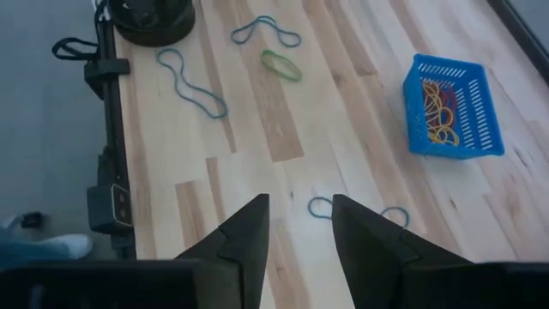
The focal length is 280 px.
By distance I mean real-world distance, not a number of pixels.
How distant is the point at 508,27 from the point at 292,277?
0.637 metres

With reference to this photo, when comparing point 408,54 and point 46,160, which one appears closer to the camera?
point 408,54

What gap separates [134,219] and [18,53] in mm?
1403

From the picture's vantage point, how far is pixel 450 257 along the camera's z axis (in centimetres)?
6.1

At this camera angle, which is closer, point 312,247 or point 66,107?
point 312,247

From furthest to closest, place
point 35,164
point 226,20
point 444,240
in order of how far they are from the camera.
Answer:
point 35,164 > point 226,20 > point 444,240

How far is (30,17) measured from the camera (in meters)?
1.286

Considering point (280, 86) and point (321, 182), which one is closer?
point (321, 182)

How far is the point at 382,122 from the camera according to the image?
0.432 meters

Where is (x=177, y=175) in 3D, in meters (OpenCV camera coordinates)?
(-0.126, 0.025, 0.360)

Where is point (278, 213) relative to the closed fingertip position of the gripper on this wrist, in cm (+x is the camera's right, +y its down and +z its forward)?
(-0.7, 5.5, 24.9)

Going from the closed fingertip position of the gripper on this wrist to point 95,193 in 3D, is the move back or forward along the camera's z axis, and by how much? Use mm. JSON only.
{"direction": "forward", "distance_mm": 178}

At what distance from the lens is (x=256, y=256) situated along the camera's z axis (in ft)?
0.248

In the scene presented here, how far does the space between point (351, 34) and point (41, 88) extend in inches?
51.65

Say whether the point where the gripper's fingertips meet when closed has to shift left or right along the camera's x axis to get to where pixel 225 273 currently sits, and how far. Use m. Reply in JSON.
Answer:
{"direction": "left", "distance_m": 0.019}

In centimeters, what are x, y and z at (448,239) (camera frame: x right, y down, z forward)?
(23.4, 11.2, 37.5)

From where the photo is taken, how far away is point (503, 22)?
0.558m

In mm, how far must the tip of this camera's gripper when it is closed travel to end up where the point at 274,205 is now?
257

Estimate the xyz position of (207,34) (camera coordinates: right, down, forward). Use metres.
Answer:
(-0.111, -0.197, 0.451)

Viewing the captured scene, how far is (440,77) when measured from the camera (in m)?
0.446

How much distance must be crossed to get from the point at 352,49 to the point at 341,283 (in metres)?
0.372

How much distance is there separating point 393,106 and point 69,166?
1173mm

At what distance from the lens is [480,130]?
405 millimetres

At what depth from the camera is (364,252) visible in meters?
0.077

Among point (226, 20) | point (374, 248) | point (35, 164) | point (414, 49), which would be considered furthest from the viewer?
point (35, 164)

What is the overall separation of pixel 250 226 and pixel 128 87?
1.311 feet

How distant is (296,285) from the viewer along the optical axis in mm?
330
